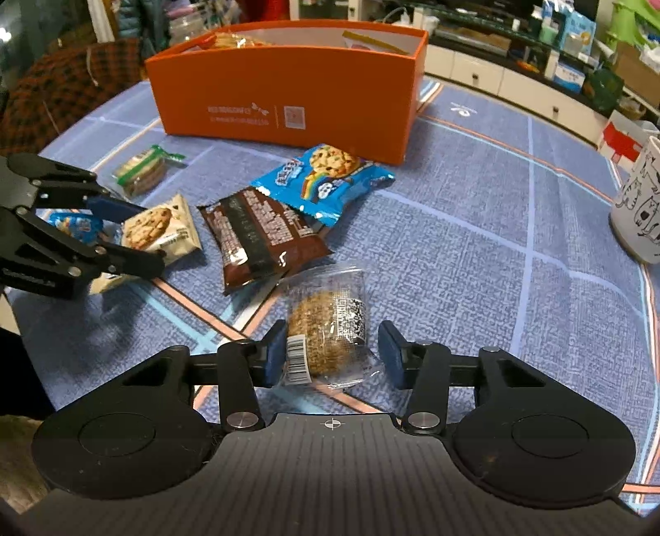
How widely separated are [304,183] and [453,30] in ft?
4.946

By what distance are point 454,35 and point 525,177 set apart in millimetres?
1330

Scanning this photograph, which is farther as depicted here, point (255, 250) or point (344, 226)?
point (344, 226)

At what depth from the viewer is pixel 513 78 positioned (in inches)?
40.41

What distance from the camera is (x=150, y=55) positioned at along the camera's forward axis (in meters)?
1.071

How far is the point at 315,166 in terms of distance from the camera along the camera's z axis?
0.220m

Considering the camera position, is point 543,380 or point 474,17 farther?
point 474,17

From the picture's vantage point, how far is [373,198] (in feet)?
0.784

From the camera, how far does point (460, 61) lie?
3.652 ft

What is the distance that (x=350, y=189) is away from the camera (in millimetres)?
209

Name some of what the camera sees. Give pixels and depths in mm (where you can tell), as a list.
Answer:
- dark plaid cloth (62, 90)
- blue rainbow cookie packet (325, 177): 210 mm
- orange box (288, 95): 238 mm
- beige chocolate-chip cookie packet (159, 230): 185 mm
- clear-wrapped brown cookie (325, 334)
- white patterned mug (639, 205)

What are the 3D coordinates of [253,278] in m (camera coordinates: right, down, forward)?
(-0.049, 0.011, 0.175)

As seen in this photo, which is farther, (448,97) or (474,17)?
(474,17)

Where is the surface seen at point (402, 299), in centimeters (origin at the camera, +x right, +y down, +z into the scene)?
(4.0, 2.5, 18.3)

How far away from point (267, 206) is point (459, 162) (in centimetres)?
19.2

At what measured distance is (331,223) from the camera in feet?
0.633

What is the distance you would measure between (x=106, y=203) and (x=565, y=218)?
15.53 inches

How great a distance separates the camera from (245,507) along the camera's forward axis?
0.035 metres
